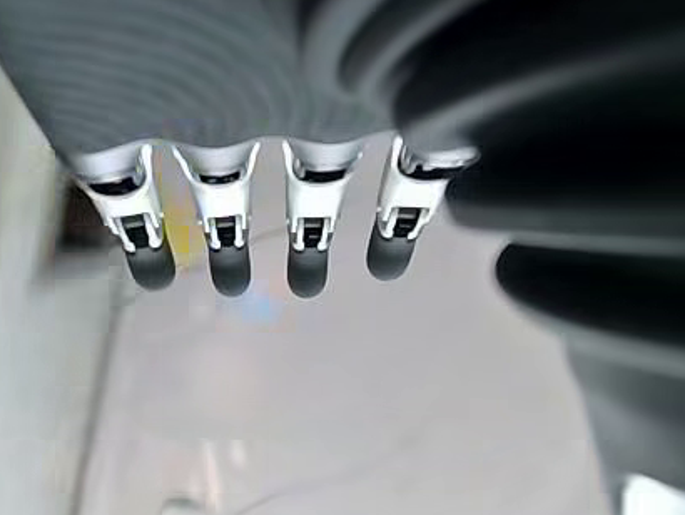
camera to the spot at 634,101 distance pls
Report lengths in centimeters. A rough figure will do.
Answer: about 6 cm
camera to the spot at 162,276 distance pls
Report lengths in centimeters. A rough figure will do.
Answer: about 18 cm
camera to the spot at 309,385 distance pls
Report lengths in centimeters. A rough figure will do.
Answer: about 69 cm
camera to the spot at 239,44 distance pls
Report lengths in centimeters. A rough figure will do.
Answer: about 7 cm
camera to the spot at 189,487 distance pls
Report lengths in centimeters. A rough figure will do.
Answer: about 66 cm
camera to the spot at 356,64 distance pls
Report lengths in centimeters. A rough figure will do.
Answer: about 7 cm
